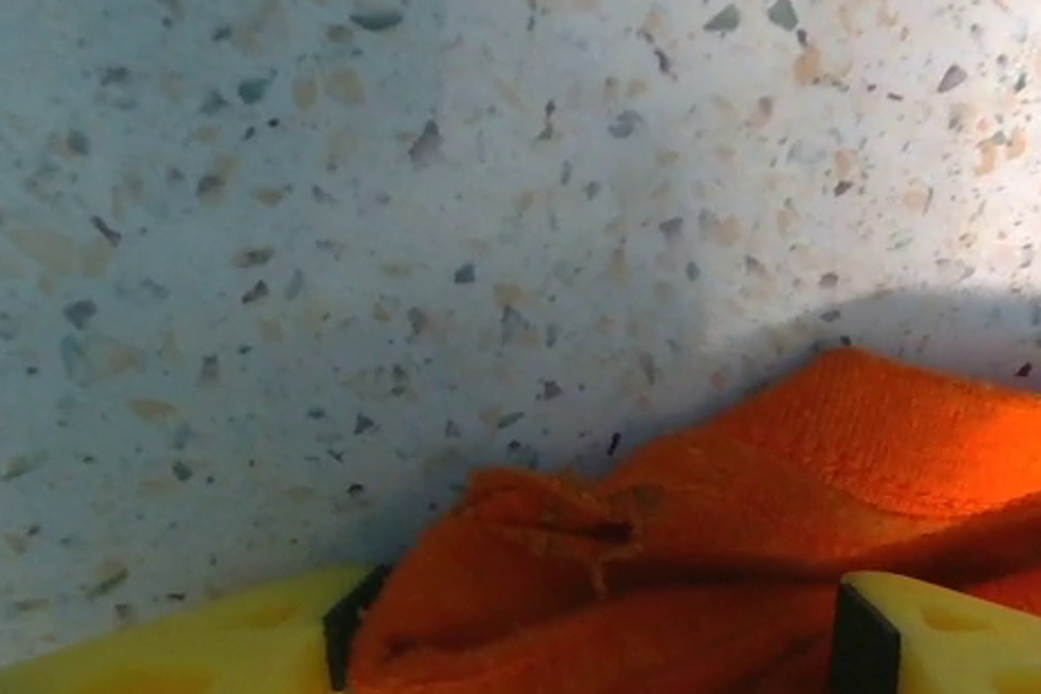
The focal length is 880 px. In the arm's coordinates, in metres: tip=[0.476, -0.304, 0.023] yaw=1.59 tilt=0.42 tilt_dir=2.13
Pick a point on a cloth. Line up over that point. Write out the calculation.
Cloth: at (589, 656)
Spot straight below the gripper: (609, 616)
Error right in the picture ≈ -0.004 m
Error up in the picture ≈ 0.001 m
Picture right, in the arm's axes = (cos(yaw), sin(yaw)) = (cos(1.59), sin(1.59)) = (-0.019, 1.000)
Picture up, in the arm's axes = (-sin(yaw), cos(yaw)) = (-1.000, -0.019)
Move = error right * picture right + error up * picture up = -0.004 * (-0.019, 1.000) + 0.001 * (-1.000, -0.019) = (-0.001, -0.004) m
New position = tip + move = (0.476, -0.304) + (-0.001, -0.004) = (0.475, -0.308) m
Distance to move = sqrt((-0.001)^2 + (-0.004)^2) = 0.004 m
Lined up before moving (within 0.02 m)? 0.004 < 0.02, so yes
